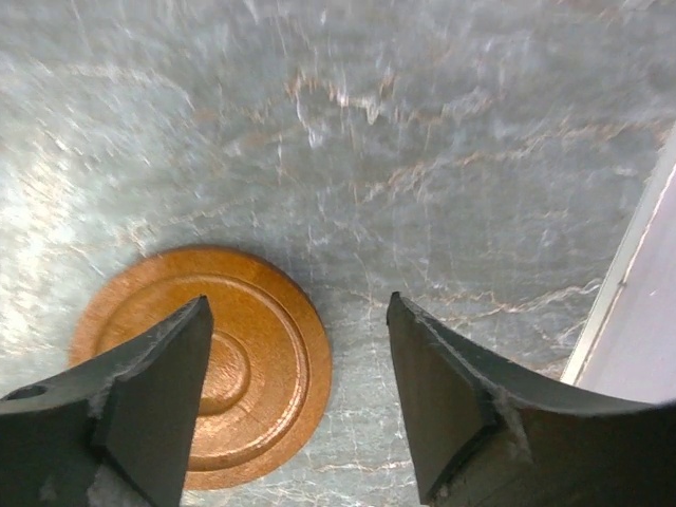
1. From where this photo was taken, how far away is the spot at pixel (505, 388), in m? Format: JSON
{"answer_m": 0.077}
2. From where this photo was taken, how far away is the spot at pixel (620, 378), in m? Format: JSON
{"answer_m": 0.228}
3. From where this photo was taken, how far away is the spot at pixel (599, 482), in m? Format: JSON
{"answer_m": 0.052}
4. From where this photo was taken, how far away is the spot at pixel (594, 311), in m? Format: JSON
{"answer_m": 0.218}
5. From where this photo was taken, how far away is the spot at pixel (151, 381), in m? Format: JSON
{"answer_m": 0.090}
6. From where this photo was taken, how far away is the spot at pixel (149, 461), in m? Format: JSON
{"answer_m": 0.088}
